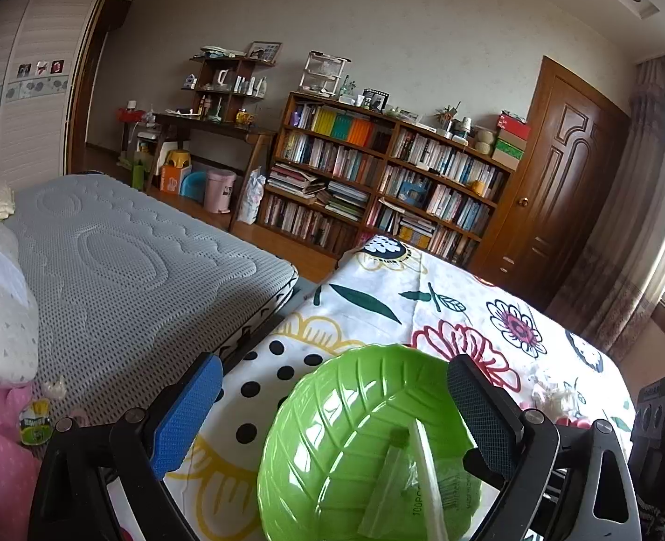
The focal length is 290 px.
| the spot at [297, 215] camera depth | 212 centimetres. |
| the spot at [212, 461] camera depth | 17 centimetres. |
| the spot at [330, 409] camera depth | 23 centimetres. |
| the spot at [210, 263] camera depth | 92 centimetres. |
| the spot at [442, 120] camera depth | 162 centimetres. |
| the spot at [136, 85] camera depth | 230 centimetres. |
